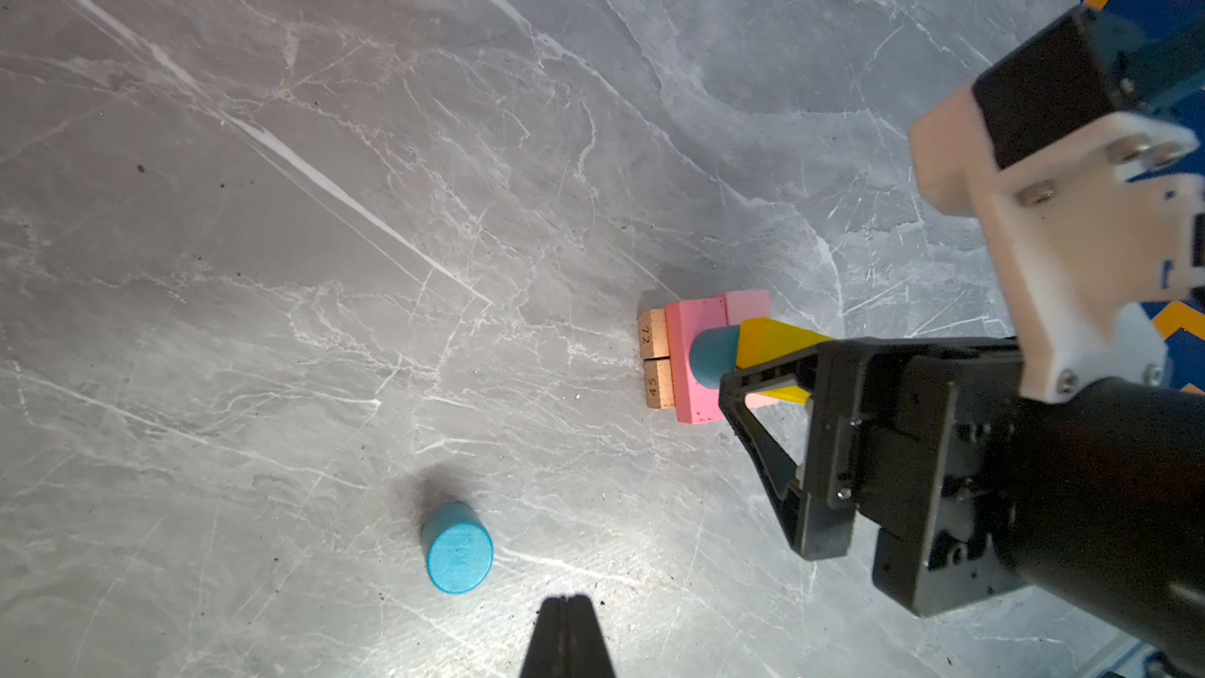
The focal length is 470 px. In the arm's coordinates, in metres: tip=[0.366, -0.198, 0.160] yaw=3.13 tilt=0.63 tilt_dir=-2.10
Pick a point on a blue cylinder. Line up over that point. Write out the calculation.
Blue cylinder: pixel (455, 539)
Where the gripper would land: (460, 488)
Gap right in the image ≈ -0.006 m
Gap up in the image ≈ -0.015 m
Image right, in the arm's axes = (cos(yaw), sin(yaw)) = (cos(3.13), sin(3.13)) = (-1.000, 0.012)
Image up, in the arm's axes = (-sin(yaw), cos(yaw)) = (-0.012, -1.000)
Move = gap right * image right + gap up * image up = -0.006 * (-1.000, 0.012) + (-0.015) * (-0.012, -1.000) = (0.006, 0.015) m
New position = tip + move = (0.366, -0.198) + (0.006, 0.015) = (0.372, -0.183) m
Distance to move = sqrt(0.006^2 + 0.015^2) = 0.016 m
Lined up to begin with (within 0.02 m)? 0.016 < 0.02, so yes
